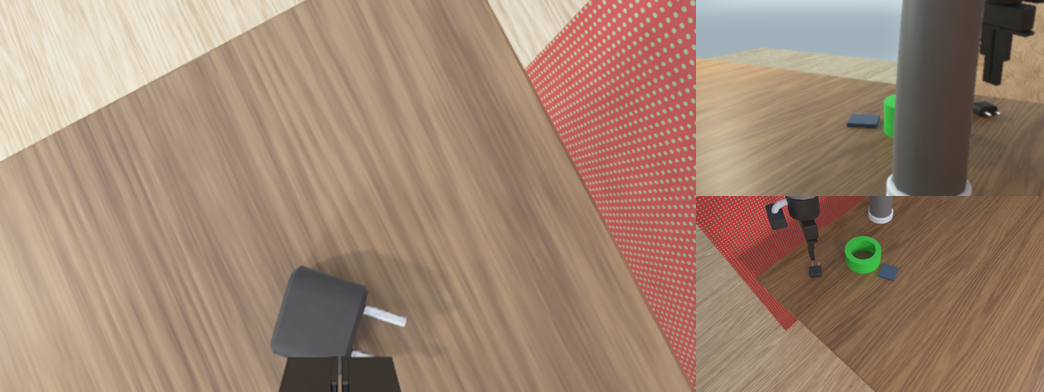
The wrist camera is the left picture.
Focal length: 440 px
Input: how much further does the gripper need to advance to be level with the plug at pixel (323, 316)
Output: Approx. 4 cm.
